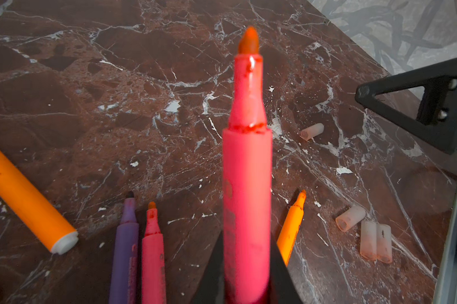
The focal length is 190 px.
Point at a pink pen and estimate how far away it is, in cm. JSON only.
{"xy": [247, 134], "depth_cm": 5.4}
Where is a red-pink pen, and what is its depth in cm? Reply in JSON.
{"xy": [152, 277], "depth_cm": 13.6}
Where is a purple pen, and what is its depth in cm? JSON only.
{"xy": [126, 245], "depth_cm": 14.1}
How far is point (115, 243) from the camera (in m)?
0.149
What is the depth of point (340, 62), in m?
0.454
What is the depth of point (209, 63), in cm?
29.8
